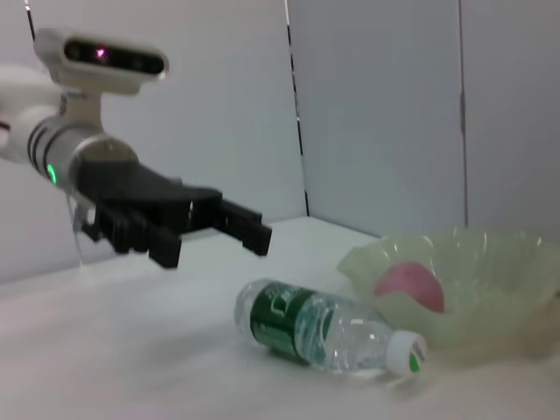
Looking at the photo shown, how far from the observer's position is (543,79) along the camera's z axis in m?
0.504

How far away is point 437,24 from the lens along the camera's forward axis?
2.000ft

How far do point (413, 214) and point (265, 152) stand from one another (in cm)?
32.6

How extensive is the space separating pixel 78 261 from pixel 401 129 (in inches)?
20.72

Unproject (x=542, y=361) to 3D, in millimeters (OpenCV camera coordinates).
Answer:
(203, 120, 424)

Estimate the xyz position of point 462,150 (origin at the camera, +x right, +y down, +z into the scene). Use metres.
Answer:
(0.204, -0.071, 0.615)

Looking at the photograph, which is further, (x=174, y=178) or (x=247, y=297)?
(x=174, y=178)

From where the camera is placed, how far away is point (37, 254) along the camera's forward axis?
0.805 m

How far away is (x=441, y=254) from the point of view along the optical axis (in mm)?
593

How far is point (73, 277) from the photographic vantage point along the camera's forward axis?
30.24 inches

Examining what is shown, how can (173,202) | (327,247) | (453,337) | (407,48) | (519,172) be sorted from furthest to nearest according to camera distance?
(327,247), (407,48), (519,172), (453,337), (173,202)

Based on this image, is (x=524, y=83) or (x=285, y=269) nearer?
(x=524, y=83)

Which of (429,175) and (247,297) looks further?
(429,175)

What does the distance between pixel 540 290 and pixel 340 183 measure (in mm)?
420

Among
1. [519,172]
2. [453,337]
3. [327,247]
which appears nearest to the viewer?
[453,337]

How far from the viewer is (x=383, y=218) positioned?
2.559ft

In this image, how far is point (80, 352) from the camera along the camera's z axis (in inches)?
20.88

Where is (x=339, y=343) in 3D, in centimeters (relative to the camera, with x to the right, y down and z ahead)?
(4.3, 10.5, 42.0)

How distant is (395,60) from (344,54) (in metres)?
0.121

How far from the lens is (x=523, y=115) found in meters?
0.531

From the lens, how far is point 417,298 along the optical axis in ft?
1.599

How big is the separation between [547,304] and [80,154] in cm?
42.8

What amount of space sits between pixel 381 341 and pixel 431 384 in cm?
5.2
